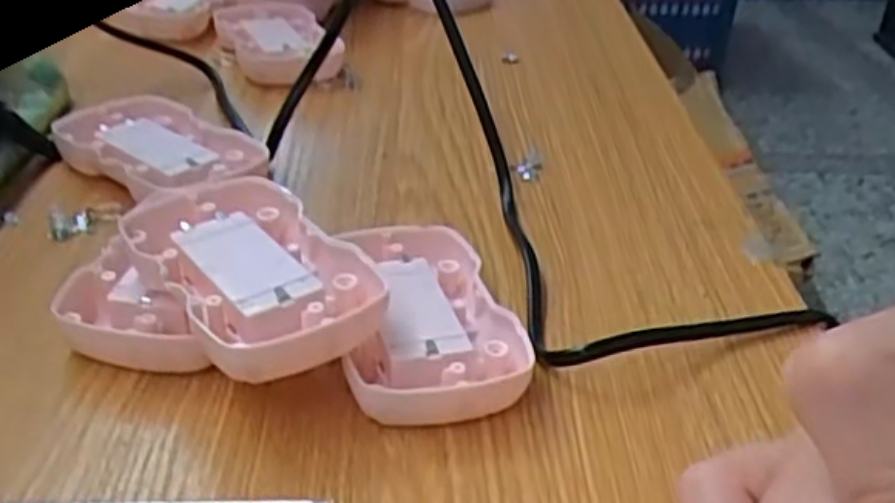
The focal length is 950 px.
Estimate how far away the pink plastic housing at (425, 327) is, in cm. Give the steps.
Edges: (341, 359), (535, 357)
True span: about 6.1 cm
Span in pixels = sqrt((535 - 341)^2 + (359 - 357)^2) = 194 px
Distance from the camera = focal length * true span / span in pixels = 950 * 6.1 / 194 = 29.9 cm
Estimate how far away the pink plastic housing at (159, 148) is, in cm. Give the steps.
Edges: (53, 124), (268, 169)
True span: about 9.1 cm
Span in pixels = sqrt((268 - 53)^2 + (169 - 124)^2) = 220 px
Distance from the camera = focal length * true span / span in pixels = 950 * 9.1 / 220 = 39.3 cm
